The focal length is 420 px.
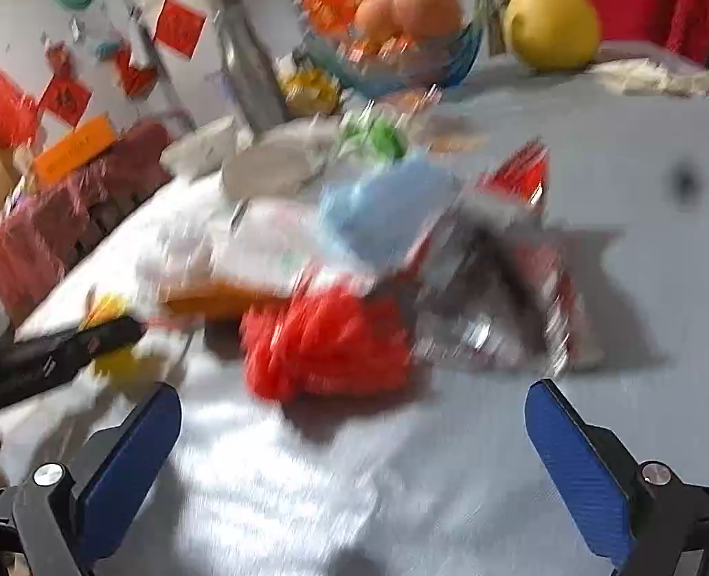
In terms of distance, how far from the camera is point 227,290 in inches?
7.56

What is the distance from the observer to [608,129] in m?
0.272

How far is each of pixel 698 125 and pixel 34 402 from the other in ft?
1.807

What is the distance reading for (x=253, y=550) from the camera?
0.404 ft

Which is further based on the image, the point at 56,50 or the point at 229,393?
the point at 56,50

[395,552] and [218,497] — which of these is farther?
[218,497]

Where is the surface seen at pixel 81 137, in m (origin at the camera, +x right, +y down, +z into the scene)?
(-1.127, -0.603, 1.390)

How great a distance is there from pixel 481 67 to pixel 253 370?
1.870 ft

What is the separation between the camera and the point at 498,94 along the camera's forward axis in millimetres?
414

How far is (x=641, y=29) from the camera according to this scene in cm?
56.1

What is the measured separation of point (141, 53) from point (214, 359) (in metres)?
2.979

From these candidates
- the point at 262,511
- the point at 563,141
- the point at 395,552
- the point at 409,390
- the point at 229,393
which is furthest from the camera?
the point at 563,141

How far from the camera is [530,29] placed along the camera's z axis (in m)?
0.400

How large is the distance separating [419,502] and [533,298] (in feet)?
0.261

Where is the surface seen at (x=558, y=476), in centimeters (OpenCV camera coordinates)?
(5.1, 4.8, 9.0)

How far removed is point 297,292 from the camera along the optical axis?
0.529 feet

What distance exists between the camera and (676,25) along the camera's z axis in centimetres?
49.3

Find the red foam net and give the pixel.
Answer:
(325, 348)
